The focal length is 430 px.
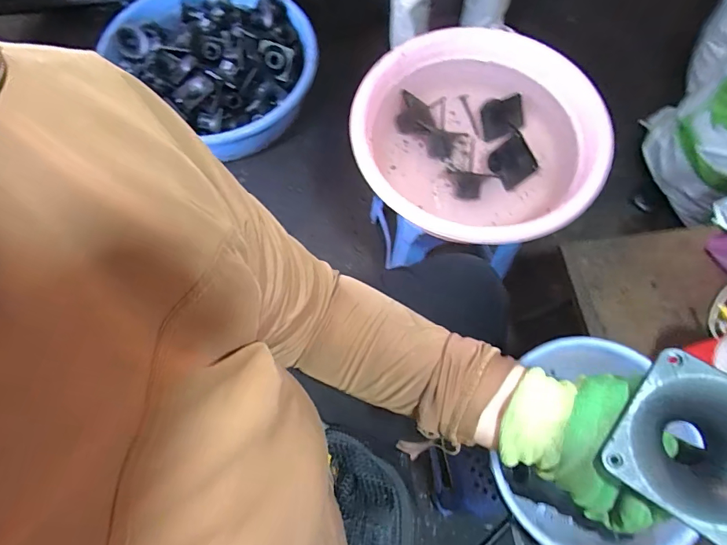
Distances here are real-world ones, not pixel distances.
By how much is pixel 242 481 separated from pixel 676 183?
1.443 meters

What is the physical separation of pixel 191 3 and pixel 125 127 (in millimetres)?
1533

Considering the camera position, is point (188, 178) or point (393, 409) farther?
point (393, 409)

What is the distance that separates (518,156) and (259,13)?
99.1cm

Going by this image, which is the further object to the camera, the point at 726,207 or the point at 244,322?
the point at 726,207

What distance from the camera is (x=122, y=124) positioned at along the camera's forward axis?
0.166 m

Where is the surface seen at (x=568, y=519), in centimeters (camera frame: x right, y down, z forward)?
(27.8, 33.4, 57.8)

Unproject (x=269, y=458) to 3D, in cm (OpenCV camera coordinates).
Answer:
(-4.1, 8.1, 18.6)

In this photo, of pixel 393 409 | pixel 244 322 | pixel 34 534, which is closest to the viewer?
pixel 34 534

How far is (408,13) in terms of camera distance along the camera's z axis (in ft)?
4.135

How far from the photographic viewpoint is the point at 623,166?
1.409m

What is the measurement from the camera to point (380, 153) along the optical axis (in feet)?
2.659

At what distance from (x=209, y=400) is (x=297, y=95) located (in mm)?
1229

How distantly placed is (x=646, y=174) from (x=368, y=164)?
3.565 ft

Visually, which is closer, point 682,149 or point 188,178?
point 188,178

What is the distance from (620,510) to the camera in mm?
286

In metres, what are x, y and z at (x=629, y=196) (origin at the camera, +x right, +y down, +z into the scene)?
(0.849, -0.241, 1.363)

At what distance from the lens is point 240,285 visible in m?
0.201

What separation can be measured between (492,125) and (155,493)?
85.6 cm

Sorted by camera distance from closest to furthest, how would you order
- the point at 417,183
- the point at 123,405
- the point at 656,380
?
the point at 123,405 < the point at 656,380 < the point at 417,183

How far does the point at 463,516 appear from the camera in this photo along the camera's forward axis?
103.8 cm

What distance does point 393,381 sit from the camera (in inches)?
13.27

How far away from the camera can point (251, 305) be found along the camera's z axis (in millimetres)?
210
